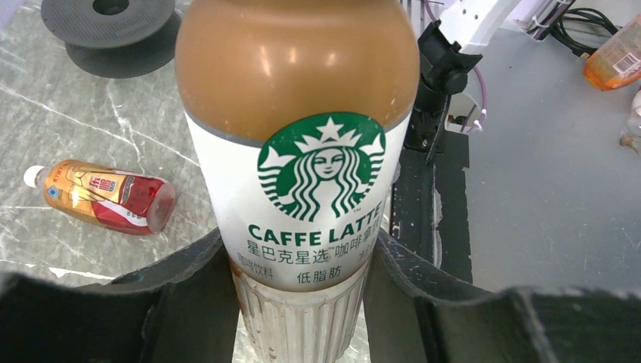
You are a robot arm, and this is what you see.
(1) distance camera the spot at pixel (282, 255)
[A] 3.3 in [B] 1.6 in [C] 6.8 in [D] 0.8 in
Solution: A
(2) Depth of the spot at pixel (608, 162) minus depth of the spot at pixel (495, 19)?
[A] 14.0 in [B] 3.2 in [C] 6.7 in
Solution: C
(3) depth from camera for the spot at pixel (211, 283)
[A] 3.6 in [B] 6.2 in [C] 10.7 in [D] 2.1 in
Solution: A
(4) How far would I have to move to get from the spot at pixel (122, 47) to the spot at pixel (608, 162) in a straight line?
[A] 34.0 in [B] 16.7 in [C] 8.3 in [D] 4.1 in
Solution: A
